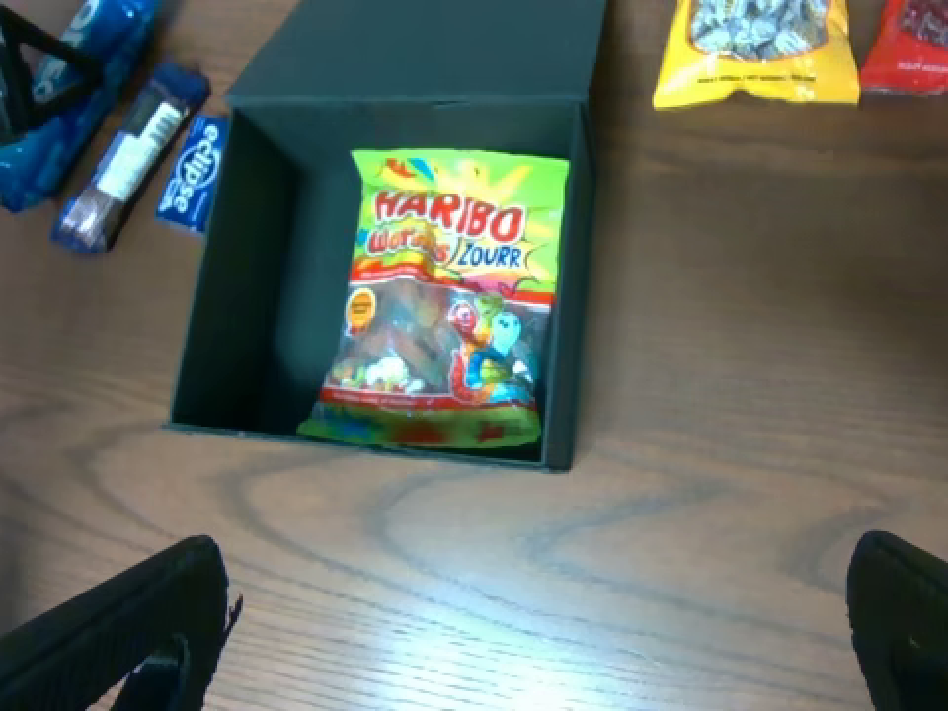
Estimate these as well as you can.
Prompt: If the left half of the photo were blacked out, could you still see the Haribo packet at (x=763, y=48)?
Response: Yes.

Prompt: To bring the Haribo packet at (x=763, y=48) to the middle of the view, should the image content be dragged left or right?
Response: Left.

